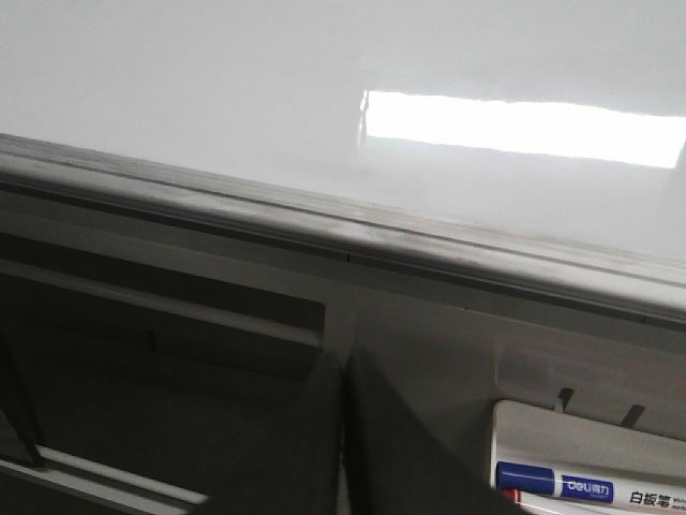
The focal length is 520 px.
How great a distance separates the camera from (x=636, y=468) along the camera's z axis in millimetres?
321

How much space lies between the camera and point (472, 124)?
23.7 cm

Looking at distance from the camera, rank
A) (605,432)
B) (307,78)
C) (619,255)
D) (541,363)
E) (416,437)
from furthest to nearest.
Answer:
(605,432) → (541,363) → (307,78) → (619,255) → (416,437)

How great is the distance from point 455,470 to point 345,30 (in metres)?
0.226

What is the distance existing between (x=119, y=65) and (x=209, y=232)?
0.313 ft

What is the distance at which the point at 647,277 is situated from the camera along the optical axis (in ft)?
0.718

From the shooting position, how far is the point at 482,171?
0.232m

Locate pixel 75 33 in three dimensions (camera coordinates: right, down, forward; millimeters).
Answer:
(-140, -109, 272)

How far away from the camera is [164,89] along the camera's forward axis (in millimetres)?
259

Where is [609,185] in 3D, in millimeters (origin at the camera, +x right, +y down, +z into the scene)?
(111, -26, 224)

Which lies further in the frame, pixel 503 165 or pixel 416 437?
pixel 503 165

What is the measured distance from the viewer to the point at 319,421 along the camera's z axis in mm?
83

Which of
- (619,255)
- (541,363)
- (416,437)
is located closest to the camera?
(416,437)

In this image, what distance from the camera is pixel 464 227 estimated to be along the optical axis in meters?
0.227

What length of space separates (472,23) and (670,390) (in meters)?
0.214

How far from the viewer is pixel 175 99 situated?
0.843 ft

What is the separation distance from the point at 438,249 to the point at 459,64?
0.285 feet

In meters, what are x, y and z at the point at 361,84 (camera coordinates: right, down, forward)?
(0.007, -0.076, 0.247)

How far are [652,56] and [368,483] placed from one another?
241mm

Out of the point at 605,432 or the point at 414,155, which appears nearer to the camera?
the point at 414,155

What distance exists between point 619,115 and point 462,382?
178 millimetres

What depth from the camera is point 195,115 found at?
25.4cm

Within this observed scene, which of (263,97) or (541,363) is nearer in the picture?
(263,97)
